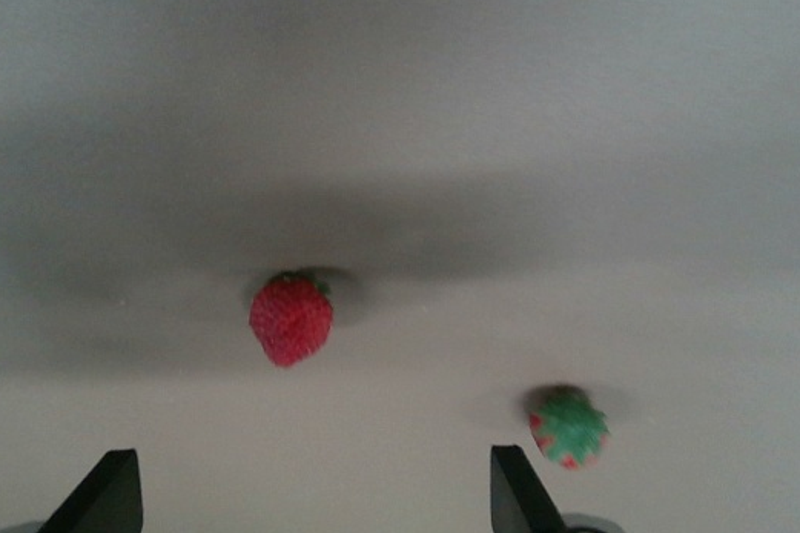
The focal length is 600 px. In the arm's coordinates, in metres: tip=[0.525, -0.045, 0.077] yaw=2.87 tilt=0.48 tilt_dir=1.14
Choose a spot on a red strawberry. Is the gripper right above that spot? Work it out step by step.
Red strawberry: at (292, 307)
Going straight down, the gripper lands at: (343, 268)
Offset right in the picture ≈ -0.017 m
Offset up in the picture ≈ -0.005 m
Picture right, in the arm's axes = (cos(yaw), sin(yaw)) = (cos(2.87), sin(2.87)) = (-0.963, 0.268)
Picture up, in the arm's axes = (-sin(yaw), cos(yaw)) = (-0.268, -0.963)
Move = offset right × picture right + offset up × picture up = -0.017 × (-0.963, 0.268) + (-0.005) × (-0.268, -0.963) = (0.018, 0.000) m
New position = tip + move = (0.525, -0.045) + (0.018, 0.000) = (0.543, -0.045) m
Distance to move = √(0.018² + 0.000²) = 0.018 m
Lined up (within 0.02 m)? 0.018 < 0.02, so yes
